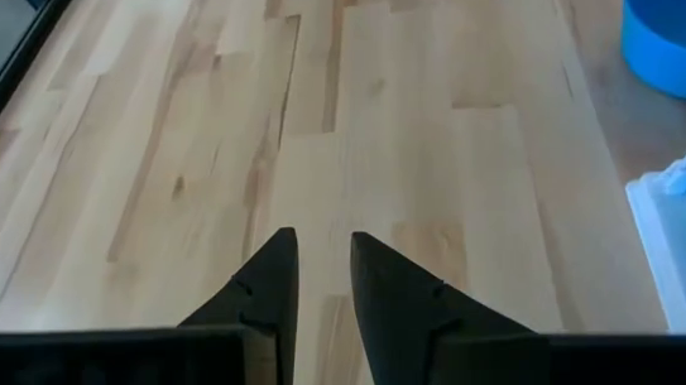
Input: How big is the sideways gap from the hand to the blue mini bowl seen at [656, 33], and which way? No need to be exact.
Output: Estimate: 0.20 m right.
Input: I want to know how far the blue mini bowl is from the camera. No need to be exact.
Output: About 0.23 m from the camera.
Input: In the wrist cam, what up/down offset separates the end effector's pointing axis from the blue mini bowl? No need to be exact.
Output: About 0.05 m up.
